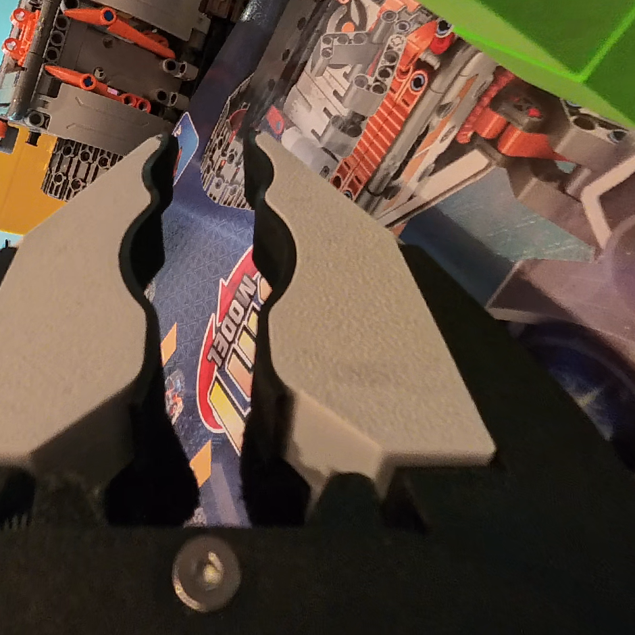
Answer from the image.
* **camera range to the spot at (10, 212):** 34.7 cm.
* **camera range gap the spot at (451, 148) over the spot at (634, 80):** 3.7 cm.
* **distance from camera to the spot at (573, 317):** 9.8 cm.
